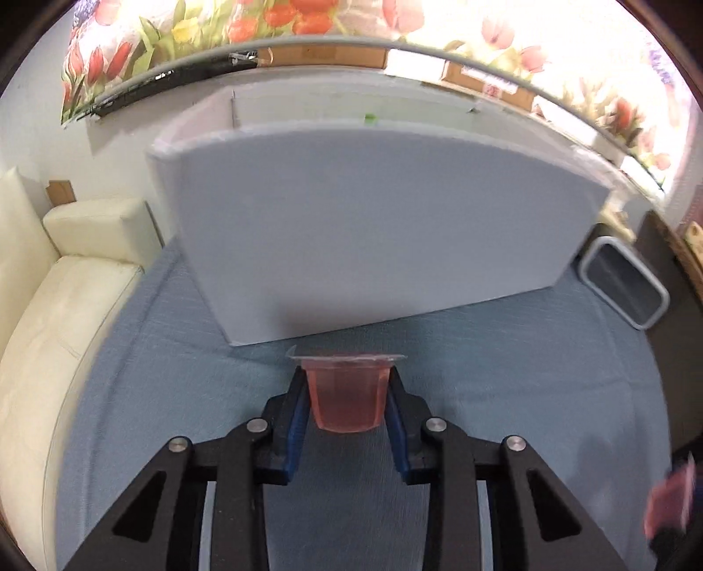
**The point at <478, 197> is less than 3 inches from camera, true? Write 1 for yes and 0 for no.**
0

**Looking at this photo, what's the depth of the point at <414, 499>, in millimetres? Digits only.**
107

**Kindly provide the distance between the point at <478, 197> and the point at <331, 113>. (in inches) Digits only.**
7.9

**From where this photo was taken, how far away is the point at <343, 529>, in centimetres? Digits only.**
9.6

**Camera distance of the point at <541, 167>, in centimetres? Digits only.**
9.9

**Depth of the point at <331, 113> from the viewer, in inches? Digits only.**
8.8

